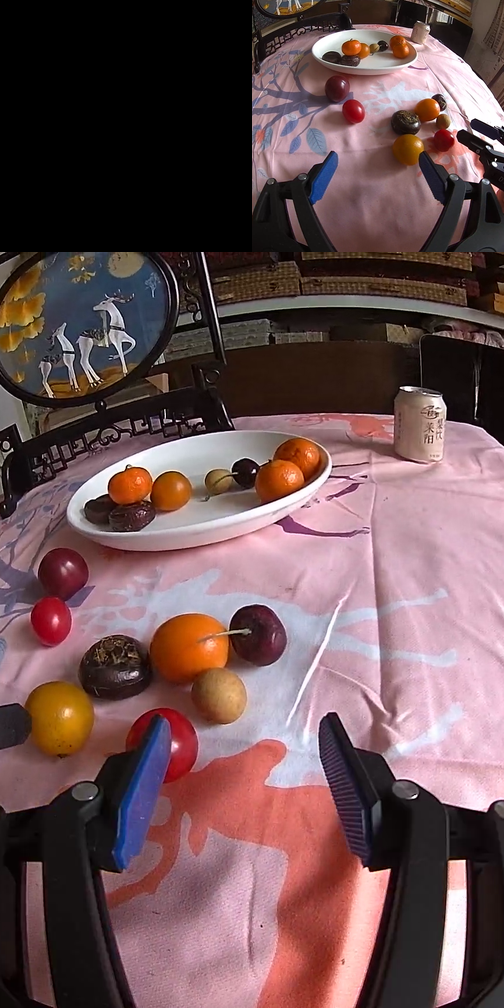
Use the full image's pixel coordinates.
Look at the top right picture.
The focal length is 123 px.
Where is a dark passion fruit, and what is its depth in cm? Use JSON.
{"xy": [406, 122], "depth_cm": 15.3}
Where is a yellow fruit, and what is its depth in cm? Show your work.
Pixel: (408, 149)
Endpoints: (400, 163), (414, 135)
Span in pixels = √((414 − 400)² + (163 − 135)²) = 31 px
Actual span ≈ 3.5 cm
Distance from the camera = focal length × actual span ÷ span in pixels = 123 × 3.5 ÷ 31 = 13.9 cm
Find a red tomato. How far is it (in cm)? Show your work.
Pixel: (353, 111)
Endpoints: (346, 101), (361, 122)
Span in pixels = √((361 − 346)² + (122 − 101)²) = 26 px
Actual span ≈ 3.3 cm
Distance from the camera = focal length × actual span ÷ span in pixels = 123 × 3.3 ÷ 26 = 15.6 cm
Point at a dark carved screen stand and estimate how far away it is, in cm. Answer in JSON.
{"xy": [298, 32], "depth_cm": 29.2}
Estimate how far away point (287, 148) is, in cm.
13.1
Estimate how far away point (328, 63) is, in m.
0.184
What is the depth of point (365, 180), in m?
0.128
